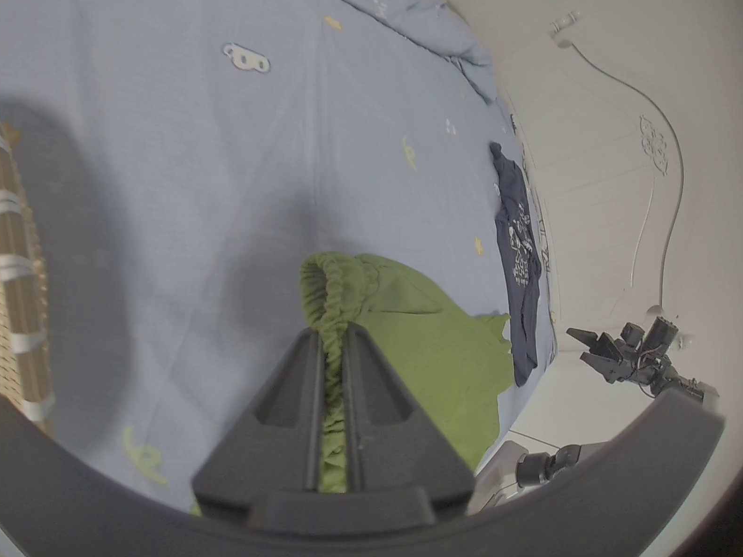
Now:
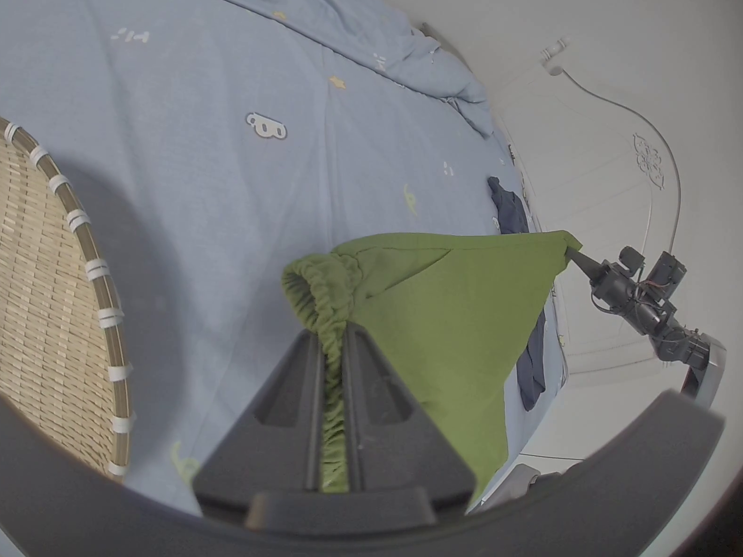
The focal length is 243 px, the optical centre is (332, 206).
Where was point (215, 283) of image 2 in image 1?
[170, 234]
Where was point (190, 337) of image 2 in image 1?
[139, 300]
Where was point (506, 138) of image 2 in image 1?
[508, 108]
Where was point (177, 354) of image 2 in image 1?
[123, 321]
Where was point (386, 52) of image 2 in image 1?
out of view
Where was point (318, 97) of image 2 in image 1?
[309, 34]
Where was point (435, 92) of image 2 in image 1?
[439, 49]
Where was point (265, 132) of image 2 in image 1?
[245, 64]
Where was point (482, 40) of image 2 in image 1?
[488, 8]
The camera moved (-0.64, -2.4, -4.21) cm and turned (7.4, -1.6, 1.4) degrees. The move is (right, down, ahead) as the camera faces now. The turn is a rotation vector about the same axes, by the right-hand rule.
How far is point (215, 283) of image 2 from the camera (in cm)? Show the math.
In image 1: (170, 234)
Lens distortion: too large to triangulate
Depth ≈ 18.6 cm
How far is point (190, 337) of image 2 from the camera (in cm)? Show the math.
In image 1: (139, 300)
Lens distortion: too large to triangulate
Depth ≈ 15.9 cm
